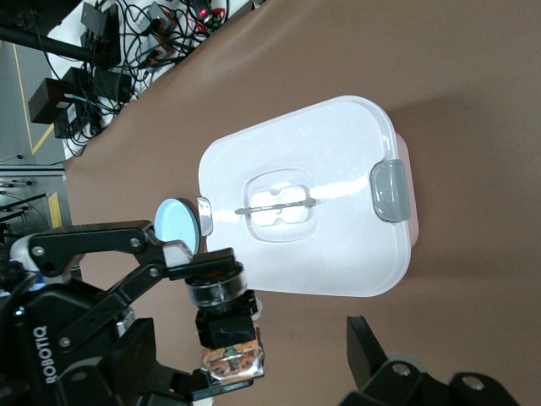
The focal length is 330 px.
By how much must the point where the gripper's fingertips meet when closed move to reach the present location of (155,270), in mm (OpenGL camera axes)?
(-74, 12, -72)

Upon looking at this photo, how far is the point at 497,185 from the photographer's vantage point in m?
0.416

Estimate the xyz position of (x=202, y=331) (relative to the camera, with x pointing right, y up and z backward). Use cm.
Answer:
(-5.1, -9.2, -23.5)

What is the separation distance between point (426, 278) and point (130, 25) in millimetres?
986

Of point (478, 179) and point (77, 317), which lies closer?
point (77, 317)

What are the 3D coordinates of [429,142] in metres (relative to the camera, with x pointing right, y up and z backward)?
(0.224, 0.088, -0.462)

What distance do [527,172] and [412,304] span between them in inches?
9.29

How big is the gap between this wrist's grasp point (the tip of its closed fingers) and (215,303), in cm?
6.6

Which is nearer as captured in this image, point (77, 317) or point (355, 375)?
point (355, 375)

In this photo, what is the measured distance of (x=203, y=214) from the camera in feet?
1.797

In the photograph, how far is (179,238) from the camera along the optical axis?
835mm

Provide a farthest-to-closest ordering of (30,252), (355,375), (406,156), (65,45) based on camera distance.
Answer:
(65,45) → (406,156) → (30,252) → (355,375)

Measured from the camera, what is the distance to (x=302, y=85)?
0.587m

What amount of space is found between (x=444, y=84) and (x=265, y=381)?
652mm

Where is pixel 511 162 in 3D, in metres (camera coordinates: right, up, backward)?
(0.300, 0.052, -0.405)

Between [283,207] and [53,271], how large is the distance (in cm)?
27.9

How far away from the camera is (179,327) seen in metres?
0.889

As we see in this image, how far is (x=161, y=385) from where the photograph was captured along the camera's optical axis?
227mm

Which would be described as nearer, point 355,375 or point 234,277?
point 355,375

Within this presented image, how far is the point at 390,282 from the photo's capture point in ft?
1.205

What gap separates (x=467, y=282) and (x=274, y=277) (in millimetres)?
267

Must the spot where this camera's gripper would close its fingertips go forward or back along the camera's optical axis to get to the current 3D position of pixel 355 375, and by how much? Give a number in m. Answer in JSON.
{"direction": "back", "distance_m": 0.029}

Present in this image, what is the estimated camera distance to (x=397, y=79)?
48.3cm

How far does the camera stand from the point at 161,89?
858 mm

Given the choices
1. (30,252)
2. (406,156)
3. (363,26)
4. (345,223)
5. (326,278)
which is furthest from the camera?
(363,26)

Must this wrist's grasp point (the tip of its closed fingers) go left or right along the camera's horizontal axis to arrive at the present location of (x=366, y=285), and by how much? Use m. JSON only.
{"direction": "right", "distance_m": 0.121}

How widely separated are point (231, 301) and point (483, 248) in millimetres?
369
